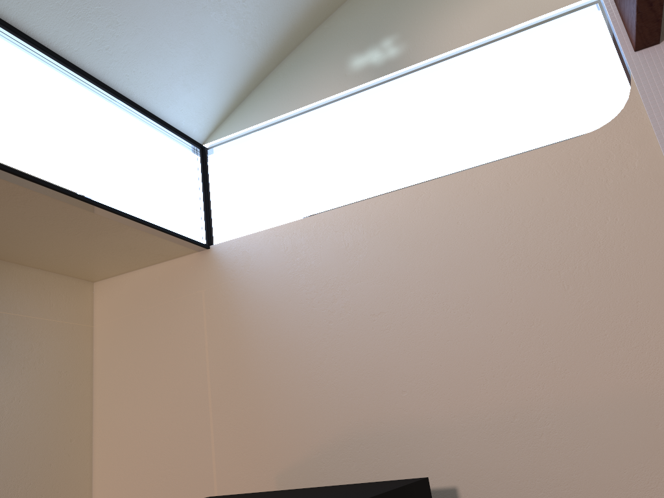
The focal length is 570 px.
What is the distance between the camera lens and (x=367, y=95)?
2.83m

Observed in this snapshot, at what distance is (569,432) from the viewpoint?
78.9 inches

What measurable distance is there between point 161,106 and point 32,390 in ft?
4.91

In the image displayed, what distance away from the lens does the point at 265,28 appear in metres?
2.86

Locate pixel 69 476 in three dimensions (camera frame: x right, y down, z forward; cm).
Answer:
(-127, 99, 278)

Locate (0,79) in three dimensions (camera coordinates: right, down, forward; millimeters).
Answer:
(-1218, -709, 2114)

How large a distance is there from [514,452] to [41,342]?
2.24 meters

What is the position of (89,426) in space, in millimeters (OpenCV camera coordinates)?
(-1245, 794, 2954)

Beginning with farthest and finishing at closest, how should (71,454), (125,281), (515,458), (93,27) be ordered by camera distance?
(125,281)
(71,454)
(93,27)
(515,458)

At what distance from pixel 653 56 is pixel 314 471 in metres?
2.12

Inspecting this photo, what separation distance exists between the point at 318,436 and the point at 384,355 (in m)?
0.45

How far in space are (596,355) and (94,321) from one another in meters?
2.50

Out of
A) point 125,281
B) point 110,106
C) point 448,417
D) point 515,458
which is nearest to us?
point 515,458

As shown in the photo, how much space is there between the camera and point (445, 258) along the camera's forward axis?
2.35m

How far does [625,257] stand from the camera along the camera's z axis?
205cm

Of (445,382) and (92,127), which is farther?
(92,127)

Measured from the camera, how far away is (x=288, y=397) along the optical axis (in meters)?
2.51

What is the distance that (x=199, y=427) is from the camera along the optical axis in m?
2.69

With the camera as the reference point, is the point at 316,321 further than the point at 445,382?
Yes

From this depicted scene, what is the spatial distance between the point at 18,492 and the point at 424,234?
211cm

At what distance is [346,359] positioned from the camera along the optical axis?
7.99 feet

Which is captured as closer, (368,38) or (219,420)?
(219,420)

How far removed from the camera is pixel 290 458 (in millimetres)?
2450
